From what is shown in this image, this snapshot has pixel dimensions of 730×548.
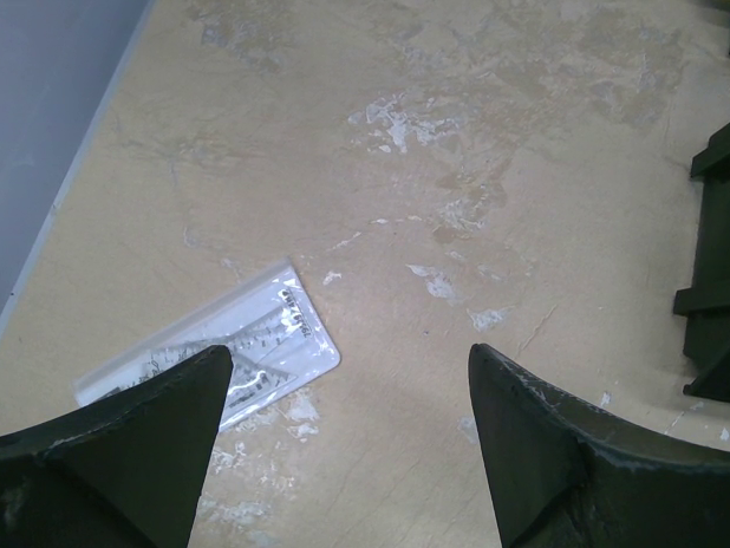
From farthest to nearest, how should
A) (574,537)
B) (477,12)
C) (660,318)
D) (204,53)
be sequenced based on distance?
(204,53)
(477,12)
(660,318)
(574,537)

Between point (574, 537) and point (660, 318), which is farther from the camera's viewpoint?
point (660, 318)

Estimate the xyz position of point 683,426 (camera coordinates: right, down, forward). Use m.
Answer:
(0.195, 0.094, 0.274)

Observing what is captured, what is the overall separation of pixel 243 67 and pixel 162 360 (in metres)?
0.224

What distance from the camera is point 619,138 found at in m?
0.307

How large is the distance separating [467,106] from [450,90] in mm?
17

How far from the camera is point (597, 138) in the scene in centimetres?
30.9

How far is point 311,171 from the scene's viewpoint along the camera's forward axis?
33.0cm

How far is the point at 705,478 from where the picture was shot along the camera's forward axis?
45 mm

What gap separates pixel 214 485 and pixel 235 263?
5.89 inches

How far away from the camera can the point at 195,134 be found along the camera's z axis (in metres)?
0.347

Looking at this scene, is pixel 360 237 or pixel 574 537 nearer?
pixel 574 537

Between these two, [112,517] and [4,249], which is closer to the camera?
[112,517]

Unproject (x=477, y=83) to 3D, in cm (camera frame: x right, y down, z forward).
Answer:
(8.0, -13.6, 32.5)

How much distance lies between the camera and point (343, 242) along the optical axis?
31.9cm

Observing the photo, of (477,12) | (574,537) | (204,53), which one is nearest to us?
(574,537)

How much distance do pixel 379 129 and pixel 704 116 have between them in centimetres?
21.9

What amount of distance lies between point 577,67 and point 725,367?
21.5 centimetres

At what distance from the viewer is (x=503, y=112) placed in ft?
1.048

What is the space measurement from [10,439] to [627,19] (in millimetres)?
402

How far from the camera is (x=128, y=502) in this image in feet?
0.277

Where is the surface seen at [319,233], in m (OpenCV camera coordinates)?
(-0.032, -0.028, 0.322)

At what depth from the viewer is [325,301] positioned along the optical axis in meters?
0.313
